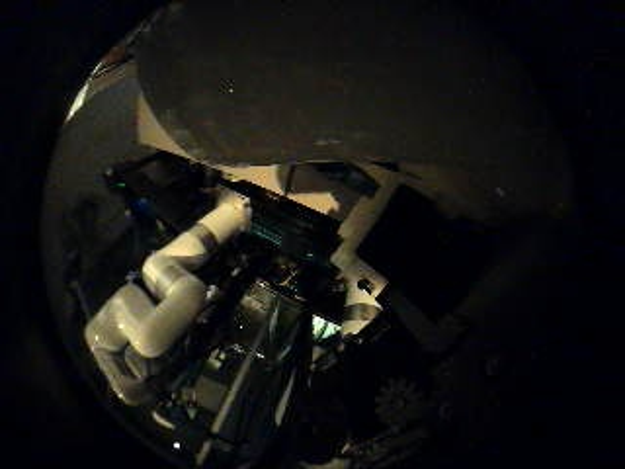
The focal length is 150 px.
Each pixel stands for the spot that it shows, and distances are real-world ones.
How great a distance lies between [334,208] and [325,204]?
0.02 metres

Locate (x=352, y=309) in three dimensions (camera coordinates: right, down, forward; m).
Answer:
(0.097, 0.189, 0.323)

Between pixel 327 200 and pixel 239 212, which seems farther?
pixel 239 212

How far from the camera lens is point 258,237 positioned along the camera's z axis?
1.631 ft

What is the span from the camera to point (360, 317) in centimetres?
30.0

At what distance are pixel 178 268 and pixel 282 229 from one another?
0.29 metres

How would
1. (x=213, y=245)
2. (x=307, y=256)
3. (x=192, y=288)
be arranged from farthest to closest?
(x=307, y=256) > (x=213, y=245) > (x=192, y=288)

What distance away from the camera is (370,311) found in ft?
1.01

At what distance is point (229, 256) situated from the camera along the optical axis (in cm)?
52.6

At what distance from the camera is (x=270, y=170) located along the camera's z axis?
28.4 centimetres

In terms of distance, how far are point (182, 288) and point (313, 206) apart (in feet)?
1.00

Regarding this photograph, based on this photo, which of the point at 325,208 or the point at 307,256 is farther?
the point at 307,256

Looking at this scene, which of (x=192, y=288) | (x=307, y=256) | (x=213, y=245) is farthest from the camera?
(x=307, y=256)

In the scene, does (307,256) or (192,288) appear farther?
(307,256)

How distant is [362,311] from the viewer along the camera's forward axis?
1.017 feet

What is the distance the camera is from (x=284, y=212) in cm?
40.6

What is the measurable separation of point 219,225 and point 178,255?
0.436ft

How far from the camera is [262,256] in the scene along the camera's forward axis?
54.1 cm

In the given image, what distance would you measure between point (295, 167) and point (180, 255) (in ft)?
1.03

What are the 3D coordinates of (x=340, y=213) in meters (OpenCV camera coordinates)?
(0.059, -0.034, 0.299)

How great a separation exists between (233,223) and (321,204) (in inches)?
10.54

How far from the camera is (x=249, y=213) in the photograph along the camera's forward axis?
0.42 m

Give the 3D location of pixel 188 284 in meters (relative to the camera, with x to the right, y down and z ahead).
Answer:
(-0.233, 0.101, 0.218)
